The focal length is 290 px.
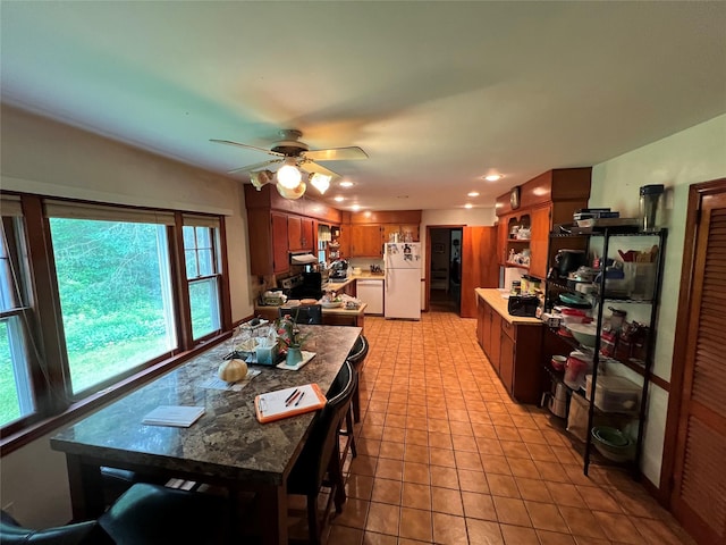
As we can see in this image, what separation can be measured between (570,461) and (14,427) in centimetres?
345

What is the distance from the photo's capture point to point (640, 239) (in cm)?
208

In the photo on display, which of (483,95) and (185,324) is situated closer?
(483,95)

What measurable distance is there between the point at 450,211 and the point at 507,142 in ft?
14.5

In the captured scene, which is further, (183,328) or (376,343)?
(376,343)

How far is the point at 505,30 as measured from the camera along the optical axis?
90 cm

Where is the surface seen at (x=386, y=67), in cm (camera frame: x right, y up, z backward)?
(9, 77, -109)

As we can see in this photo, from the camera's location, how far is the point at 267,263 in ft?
11.3

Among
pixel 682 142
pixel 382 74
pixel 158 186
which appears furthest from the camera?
pixel 158 186

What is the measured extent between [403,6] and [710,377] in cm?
230

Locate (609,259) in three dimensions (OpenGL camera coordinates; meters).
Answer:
(1.93, 0.10, -2.26)

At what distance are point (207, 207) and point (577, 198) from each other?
3.46m

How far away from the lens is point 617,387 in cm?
204

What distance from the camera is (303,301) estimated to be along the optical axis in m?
3.85

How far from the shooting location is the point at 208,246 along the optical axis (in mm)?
2959

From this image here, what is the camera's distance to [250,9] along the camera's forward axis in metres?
0.82

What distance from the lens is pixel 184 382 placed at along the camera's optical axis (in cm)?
173

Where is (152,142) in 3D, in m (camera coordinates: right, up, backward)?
(-1.42, 0.87, -1.95)

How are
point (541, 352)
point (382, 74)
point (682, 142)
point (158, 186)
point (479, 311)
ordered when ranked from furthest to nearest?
point (479, 311)
point (541, 352)
point (158, 186)
point (682, 142)
point (382, 74)

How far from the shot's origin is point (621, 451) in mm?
2035

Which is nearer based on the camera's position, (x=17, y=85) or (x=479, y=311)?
(x=17, y=85)

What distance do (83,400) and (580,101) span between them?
3.21 m

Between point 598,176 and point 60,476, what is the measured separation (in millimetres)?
4333
